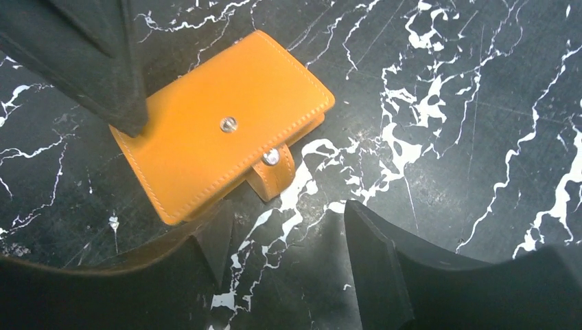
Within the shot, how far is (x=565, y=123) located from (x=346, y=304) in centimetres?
18.6

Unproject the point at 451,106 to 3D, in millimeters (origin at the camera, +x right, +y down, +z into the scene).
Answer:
(104, -40, 193)

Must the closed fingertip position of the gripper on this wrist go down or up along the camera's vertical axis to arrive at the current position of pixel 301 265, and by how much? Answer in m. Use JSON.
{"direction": "down", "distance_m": 0.034}

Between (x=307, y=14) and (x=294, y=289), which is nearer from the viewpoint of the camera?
(x=294, y=289)

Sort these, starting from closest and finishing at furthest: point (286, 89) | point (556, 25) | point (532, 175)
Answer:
point (286, 89) < point (532, 175) < point (556, 25)

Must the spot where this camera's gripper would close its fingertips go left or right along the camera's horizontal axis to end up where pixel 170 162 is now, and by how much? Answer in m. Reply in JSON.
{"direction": "left", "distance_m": 0.058}

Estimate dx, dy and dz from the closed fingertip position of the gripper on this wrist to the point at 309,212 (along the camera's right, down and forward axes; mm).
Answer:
(12, 6, 23)

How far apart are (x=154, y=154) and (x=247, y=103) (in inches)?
2.10

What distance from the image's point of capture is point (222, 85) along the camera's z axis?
0.16 metres

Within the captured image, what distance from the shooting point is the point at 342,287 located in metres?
0.16

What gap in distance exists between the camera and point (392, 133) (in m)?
0.19

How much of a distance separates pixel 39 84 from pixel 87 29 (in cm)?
10.0

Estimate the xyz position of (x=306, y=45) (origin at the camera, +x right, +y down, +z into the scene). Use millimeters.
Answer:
(10, -82, 199)

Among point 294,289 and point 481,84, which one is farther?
point 481,84

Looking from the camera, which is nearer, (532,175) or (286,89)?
(286,89)

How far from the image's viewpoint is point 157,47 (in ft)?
0.63

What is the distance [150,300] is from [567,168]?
0.791 feet

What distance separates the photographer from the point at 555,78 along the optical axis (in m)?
0.20

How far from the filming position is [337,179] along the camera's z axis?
17.7 centimetres

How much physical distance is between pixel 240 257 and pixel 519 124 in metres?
0.20

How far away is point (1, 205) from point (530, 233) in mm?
305

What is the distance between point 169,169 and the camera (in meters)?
0.14

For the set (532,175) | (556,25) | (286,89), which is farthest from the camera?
(556,25)

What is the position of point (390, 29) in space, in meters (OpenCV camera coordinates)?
(0.069, -0.096, 0.205)

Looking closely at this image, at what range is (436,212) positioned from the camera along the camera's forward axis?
175mm

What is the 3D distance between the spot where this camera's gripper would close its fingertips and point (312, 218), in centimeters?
2.8

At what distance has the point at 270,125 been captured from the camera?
14.9 cm
